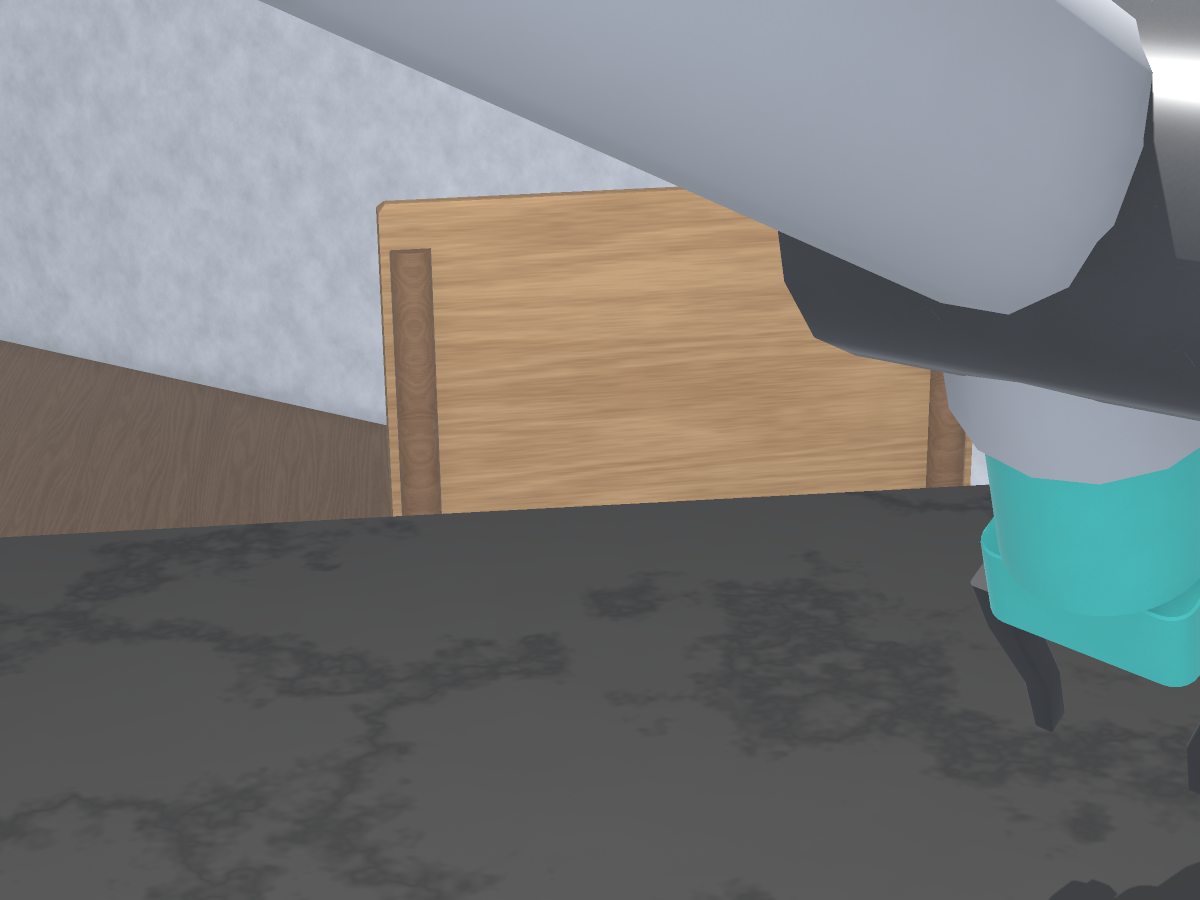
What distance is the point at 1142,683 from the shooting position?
0.942 m

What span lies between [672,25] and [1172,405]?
20.3cm

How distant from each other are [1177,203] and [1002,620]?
22.8 centimetres

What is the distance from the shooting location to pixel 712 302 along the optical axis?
1395 mm

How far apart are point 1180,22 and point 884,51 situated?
0.411 feet

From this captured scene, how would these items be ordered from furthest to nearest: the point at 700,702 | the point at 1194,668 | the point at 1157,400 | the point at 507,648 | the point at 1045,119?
the point at 507,648 > the point at 700,702 > the point at 1194,668 > the point at 1157,400 > the point at 1045,119

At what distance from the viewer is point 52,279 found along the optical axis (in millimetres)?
4065

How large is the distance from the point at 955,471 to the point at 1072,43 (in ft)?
3.415

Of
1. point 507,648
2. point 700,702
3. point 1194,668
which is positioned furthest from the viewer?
point 507,648

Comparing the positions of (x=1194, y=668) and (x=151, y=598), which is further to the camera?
(x=151, y=598)

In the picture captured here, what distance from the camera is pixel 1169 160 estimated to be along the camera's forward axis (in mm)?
454

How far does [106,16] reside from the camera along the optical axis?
376.7 cm

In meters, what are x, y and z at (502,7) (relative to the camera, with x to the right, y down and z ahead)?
(-0.016, -0.070, 0.321)

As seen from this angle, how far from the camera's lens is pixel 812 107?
377 millimetres

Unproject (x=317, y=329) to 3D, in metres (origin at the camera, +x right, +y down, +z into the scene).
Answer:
(-0.513, -0.219, 3.672)

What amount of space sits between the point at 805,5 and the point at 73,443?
10.983 ft

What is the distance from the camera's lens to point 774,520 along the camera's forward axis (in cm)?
115.0

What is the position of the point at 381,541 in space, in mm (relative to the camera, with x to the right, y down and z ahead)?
(-122, 51, 1127)

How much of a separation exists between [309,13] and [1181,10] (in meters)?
0.237

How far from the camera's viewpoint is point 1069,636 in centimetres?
63.6

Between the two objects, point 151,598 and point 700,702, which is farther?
point 151,598

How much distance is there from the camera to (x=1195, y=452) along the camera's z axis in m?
0.562

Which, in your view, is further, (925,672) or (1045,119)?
(925,672)
